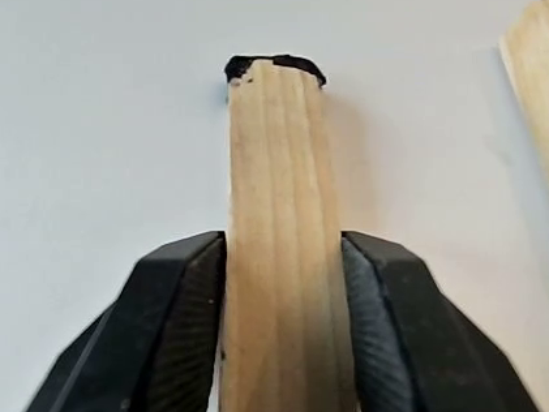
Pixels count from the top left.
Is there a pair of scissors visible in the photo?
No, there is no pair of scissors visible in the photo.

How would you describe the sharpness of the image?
Somewhat soft and slightly blurry.

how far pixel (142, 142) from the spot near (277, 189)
4.8 cm

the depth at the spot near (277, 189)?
10.1 cm

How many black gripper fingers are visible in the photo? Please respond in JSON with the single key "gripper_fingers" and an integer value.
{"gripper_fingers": 2}

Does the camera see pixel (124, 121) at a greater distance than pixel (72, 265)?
Yes

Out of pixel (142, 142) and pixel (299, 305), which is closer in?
Pixel (299, 305)

